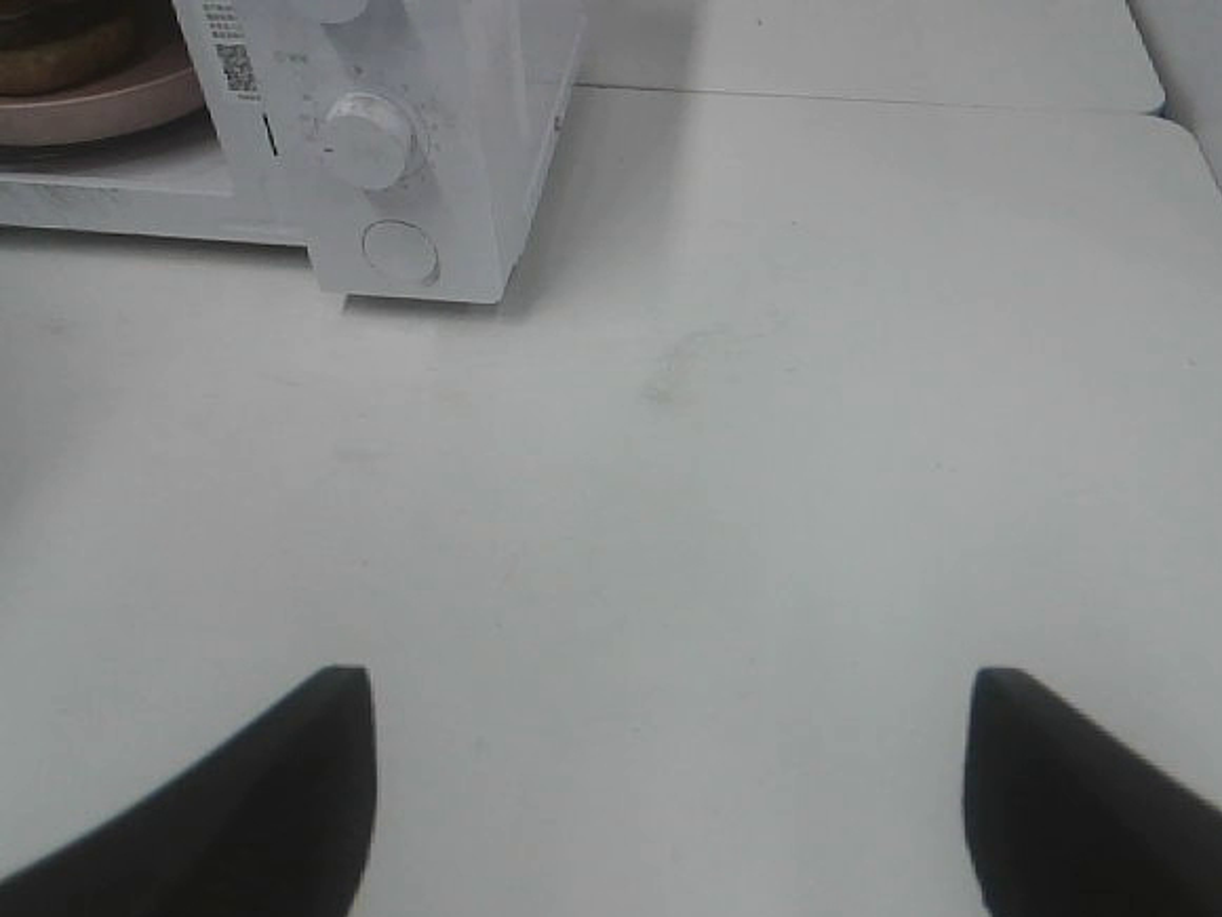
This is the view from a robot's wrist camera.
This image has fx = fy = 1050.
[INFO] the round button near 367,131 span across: 37 mm
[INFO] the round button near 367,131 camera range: 439 mm
